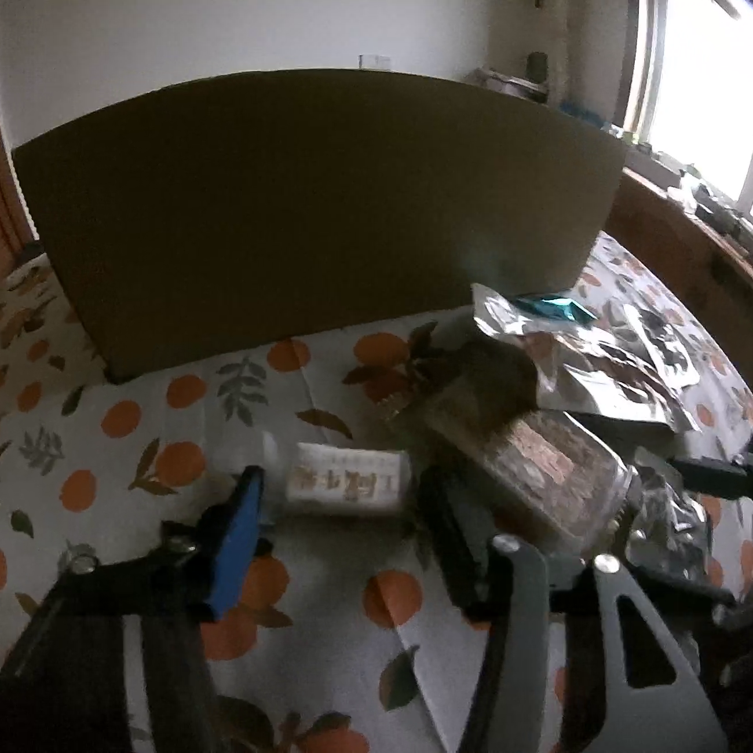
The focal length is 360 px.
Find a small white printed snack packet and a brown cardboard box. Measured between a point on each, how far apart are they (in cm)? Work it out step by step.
Small white printed snack packet: at (347, 479), depth ≈ 11.2 cm
Brown cardboard box: at (315, 215), depth ≈ 12.5 cm
Difference across the image ≈ 9.6 cm
Depth difference = 12.5 - 11.2 = 1.3 cm
Total distance = sqrt(difference across the image^2 + depth difference^2) = sqrt(9.6^2 + 1.3^2) = 9.7 cm
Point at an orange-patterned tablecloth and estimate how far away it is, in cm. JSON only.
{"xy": [130, 417], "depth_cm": 14.2}
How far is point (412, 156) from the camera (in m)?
0.11
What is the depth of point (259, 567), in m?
0.11
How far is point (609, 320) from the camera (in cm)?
20.6
